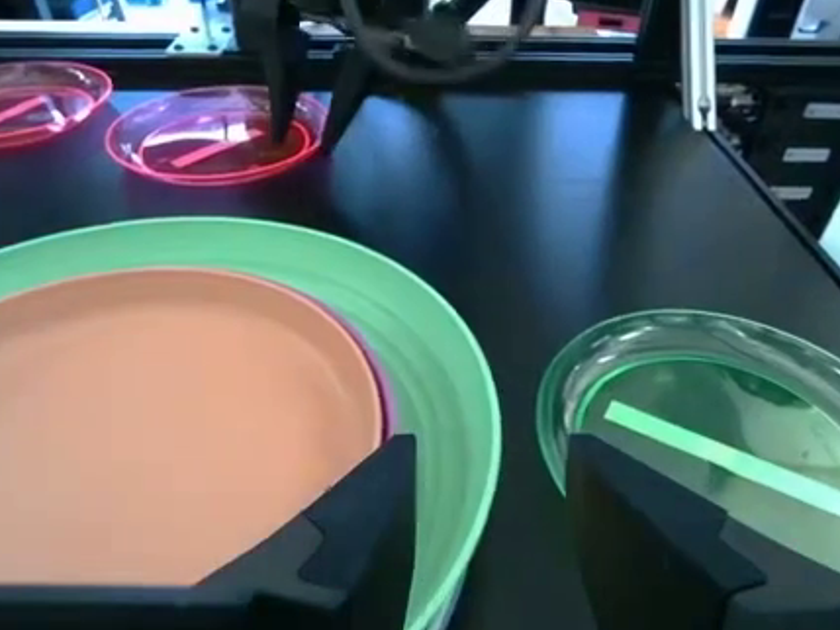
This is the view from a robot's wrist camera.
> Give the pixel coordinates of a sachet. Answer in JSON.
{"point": null}
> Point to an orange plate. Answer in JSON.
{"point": [73, 441]}
